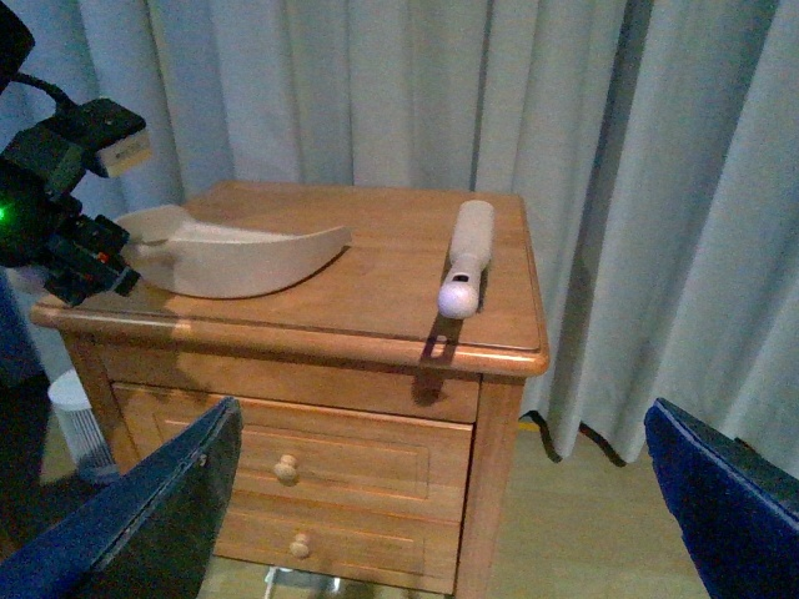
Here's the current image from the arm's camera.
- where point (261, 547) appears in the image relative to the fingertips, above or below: below
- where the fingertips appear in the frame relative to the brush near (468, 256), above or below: below
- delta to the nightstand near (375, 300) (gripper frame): left: 0.032 m, down: 0.155 m, forward: 0.322 m
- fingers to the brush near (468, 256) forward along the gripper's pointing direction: 0.302 m
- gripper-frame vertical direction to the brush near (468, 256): down
